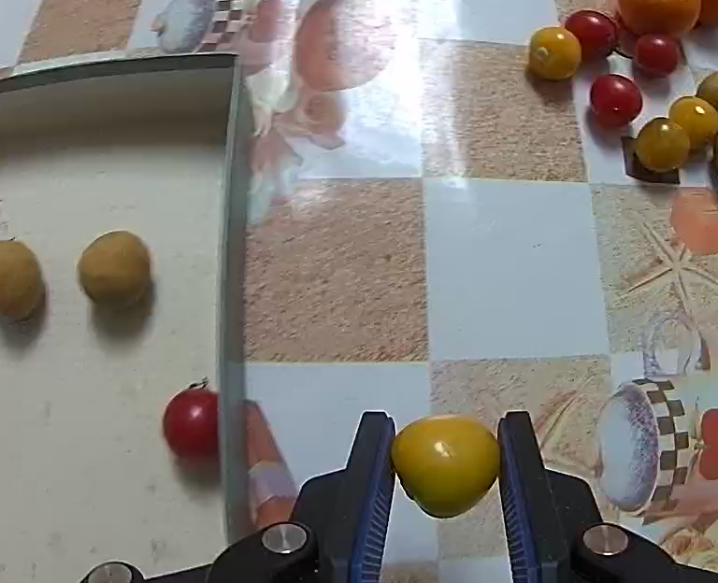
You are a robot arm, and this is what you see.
Query: Need the closer of pixel (265,58) and pixel (287,459) to the camera. Reply in plain English.
Result: It looks like pixel (287,459) is nearer.
Query: Need the closer of pixel (376,519) and pixel (41,161) to the camera. Reply in plain English.
Result: It looks like pixel (376,519) is nearer.
Query: Need the closer of pixel (160,458) and pixel (68,47) to the camera. Reply in plain English.
Result: It looks like pixel (160,458) is nearer.
Query: Can you tell how far pixel (330,261) is from the camera? (in mm) Reply in plain English.
Result: Its depth is about 197 millimetres.
Query: How far is pixel (41,161) to pixel (287,459)? (in mm) Reply in plain English.
Result: Approximately 150 millimetres.
